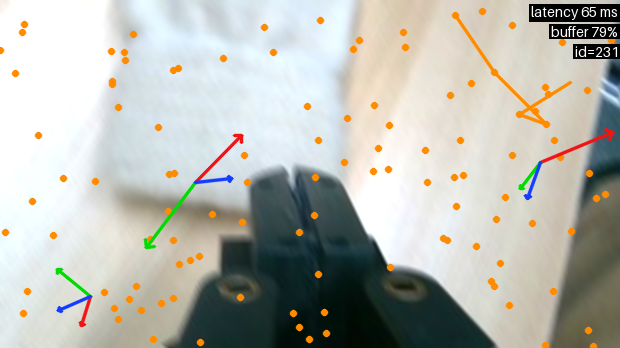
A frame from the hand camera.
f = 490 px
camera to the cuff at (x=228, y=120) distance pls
approximately 6.6 in
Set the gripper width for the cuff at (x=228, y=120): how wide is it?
approximately 3.1 in
